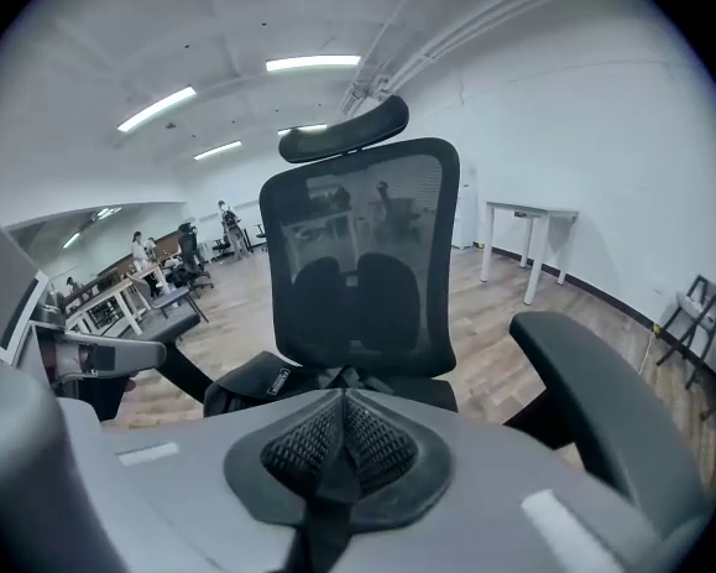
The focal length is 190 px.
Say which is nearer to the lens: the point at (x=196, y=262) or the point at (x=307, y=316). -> The point at (x=307, y=316).
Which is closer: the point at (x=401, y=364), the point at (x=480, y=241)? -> The point at (x=401, y=364).
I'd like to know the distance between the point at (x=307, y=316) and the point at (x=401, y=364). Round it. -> About 26 cm.
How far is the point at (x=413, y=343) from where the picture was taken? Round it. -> About 40 cm.
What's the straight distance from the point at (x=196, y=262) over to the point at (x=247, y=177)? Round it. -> About 323 cm.
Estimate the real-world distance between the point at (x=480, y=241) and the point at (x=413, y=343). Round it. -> About 291 cm.
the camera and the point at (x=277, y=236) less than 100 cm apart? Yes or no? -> Yes.
